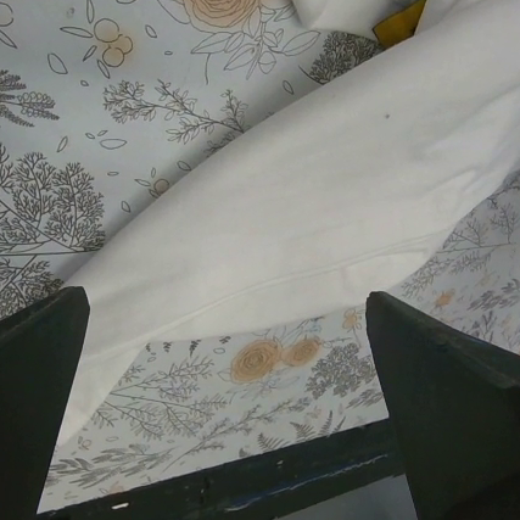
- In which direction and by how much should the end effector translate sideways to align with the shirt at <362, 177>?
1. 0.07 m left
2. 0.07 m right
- 2. 0.07 m right
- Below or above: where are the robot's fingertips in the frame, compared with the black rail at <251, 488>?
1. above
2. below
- 1. above
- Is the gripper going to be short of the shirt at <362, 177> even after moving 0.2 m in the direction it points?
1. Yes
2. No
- 2. No
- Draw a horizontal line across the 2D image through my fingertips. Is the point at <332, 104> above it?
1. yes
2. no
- 1. yes
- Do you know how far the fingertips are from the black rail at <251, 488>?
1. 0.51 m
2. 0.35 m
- 2. 0.35 m
